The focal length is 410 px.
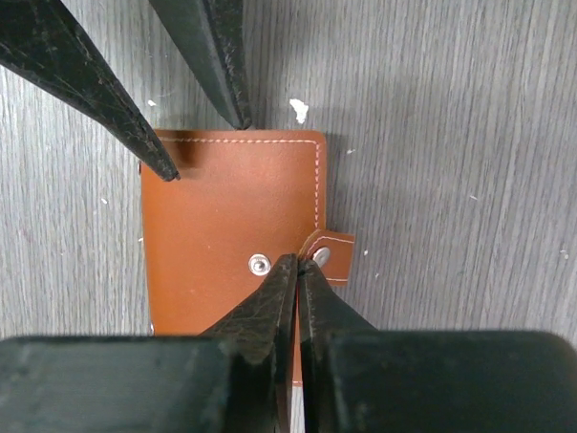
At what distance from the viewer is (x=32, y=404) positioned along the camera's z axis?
0.032 meters

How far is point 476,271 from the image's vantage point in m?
0.179

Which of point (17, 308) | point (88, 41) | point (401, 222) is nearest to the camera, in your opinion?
point (88, 41)

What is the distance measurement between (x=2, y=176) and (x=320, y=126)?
0.146 m

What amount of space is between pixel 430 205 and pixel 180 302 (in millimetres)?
114

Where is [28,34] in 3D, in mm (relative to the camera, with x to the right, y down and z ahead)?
(-51, -36, 82)

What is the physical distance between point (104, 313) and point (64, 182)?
65 millimetres

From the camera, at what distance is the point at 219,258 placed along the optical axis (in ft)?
0.545

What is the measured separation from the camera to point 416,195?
17.5 centimetres

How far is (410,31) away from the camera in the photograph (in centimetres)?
16.1

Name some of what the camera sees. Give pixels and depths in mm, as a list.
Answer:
- small snap strap [331, 253]: 158 mm

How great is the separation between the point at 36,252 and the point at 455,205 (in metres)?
0.193

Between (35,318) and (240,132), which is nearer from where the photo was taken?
(240,132)

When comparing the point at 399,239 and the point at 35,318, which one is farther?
the point at 35,318

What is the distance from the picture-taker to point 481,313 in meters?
0.183

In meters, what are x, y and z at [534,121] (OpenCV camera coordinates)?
(0.101, -0.039, 0.164)

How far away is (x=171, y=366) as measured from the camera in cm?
3.5

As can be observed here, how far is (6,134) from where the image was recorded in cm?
18.7
